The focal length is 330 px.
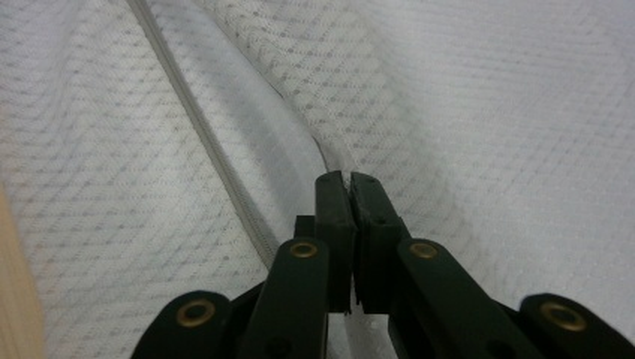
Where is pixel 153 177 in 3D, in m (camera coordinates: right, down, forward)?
(-0.069, -0.001, 0.137)

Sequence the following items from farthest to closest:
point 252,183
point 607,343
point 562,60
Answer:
point 562,60
point 252,183
point 607,343

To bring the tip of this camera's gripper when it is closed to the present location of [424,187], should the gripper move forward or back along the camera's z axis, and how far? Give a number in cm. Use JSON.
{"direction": "forward", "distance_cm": 3.5}

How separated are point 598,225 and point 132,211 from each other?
204mm

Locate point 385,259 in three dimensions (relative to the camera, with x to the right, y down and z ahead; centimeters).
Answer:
(1.6, 1.9, 7.8)

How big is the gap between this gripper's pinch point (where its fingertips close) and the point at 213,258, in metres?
0.057

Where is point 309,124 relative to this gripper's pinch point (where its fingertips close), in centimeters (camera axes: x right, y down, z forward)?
(-1.2, -3.0, 2.9)

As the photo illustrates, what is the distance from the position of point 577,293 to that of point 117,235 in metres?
0.194

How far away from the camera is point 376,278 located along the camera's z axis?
7.9 centimetres

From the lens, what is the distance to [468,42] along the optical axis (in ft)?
0.538

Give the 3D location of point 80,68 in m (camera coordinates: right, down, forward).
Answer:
(-0.103, -0.048, 0.140)

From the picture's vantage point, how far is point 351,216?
0.083 m

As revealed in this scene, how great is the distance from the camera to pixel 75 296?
0.124m

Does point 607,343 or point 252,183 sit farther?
point 252,183

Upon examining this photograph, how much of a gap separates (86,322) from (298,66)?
134 millimetres

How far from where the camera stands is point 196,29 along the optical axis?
0.151 metres

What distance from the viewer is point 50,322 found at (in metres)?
0.121

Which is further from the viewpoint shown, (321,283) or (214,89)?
(214,89)

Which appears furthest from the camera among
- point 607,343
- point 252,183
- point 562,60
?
point 562,60

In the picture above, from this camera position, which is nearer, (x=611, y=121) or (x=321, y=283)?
(x=321, y=283)

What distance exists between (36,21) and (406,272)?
7.39 inches

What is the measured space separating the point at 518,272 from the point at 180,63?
0.177 metres

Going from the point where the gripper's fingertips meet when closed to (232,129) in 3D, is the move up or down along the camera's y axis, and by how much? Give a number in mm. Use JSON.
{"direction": "up", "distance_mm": 29}

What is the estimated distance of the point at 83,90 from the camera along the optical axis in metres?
0.138

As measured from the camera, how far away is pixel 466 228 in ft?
0.475

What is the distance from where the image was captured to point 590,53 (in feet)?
0.552
